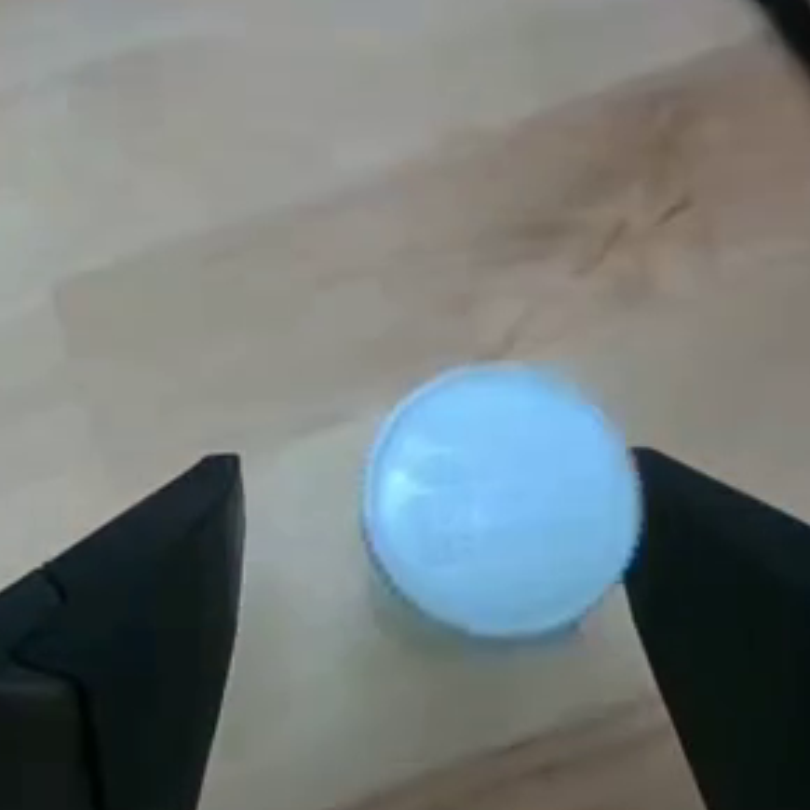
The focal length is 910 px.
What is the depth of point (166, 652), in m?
0.075
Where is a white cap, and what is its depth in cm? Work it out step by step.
Location: (506, 512)
Edge pixels: (402, 405), (595, 598)
Size in pixels = sqrt((595 - 402)**2 + (598 - 405)**2) = 273 px
Physical size ~ 2.4 cm
Distance from the camera = focal length * physical size / size in pixels = 910 * 2.4 / 273 = 8.0 cm
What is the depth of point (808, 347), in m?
0.155
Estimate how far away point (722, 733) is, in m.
0.082
